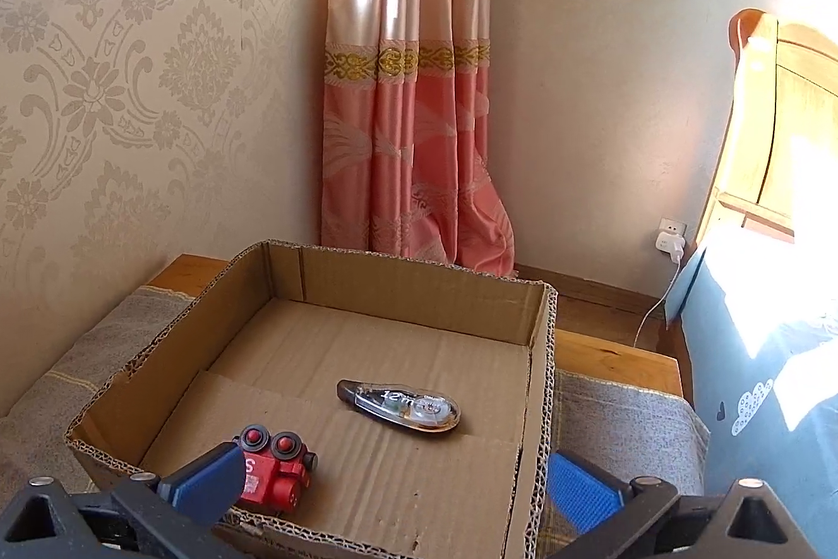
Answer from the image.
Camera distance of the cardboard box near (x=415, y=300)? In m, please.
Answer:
Measured from the camera, the cardboard box near (x=415, y=300) is 0.394 m away.
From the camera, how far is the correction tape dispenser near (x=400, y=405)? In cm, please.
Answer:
The correction tape dispenser near (x=400, y=405) appears at a camera distance of 31.0 cm.
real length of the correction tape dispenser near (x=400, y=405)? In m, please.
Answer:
At full length, the correction tape dispenser near (x=400, y=405) measures close to 0.087 m.
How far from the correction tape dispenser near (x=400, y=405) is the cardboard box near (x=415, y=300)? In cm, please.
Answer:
Straight-line distance, the cardboard box near (x=415, y=300) to the correction tape dispenser near (x=400, y=405): 11.4 cm.
